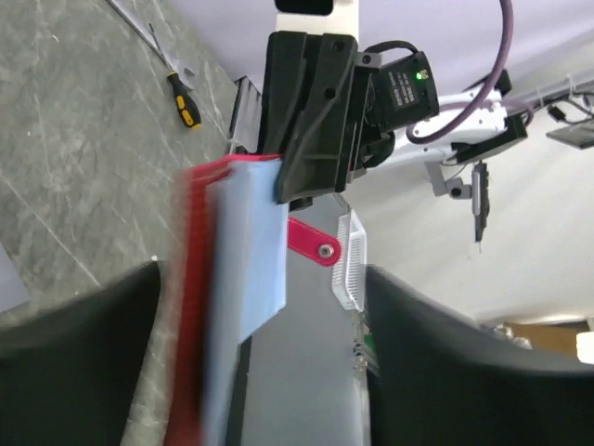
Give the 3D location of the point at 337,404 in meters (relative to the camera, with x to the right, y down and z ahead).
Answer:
(0.077, 0.350, 0.771)

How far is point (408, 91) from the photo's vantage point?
0.33 metres

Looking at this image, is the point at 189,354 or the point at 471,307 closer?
the point at 189,354

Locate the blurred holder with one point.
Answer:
[234,242]

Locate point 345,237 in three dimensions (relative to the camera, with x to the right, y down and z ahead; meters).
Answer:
(0.121, 0.036, 1.009)

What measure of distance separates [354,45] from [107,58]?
366mm

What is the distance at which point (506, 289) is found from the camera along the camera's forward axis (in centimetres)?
200.9

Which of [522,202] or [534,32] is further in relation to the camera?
[522,202]

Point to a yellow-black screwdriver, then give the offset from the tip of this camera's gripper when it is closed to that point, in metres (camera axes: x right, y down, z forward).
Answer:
(184, 93), offset (-0.151, -0.207, 0.428)

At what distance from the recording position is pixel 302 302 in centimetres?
75.9

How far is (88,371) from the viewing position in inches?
3.39

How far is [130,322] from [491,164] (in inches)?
51.47

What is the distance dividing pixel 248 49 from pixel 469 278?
62.03 inches

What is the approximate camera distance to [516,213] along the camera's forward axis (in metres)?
1.45

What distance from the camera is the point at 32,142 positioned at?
36.6 cm

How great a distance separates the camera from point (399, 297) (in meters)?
0.11

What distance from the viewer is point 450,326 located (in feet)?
0.29

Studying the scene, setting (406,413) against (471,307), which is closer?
(406,413)

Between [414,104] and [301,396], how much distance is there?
1.699ft
